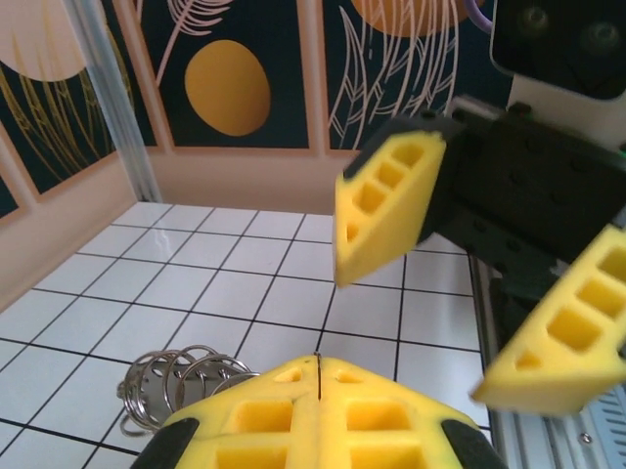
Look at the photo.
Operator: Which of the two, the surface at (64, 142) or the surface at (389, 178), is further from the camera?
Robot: surface at (64, 142)
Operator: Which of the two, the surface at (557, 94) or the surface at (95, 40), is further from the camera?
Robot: surface at (95, 40)
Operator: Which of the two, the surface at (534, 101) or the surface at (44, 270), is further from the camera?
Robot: surface at (44, 270)
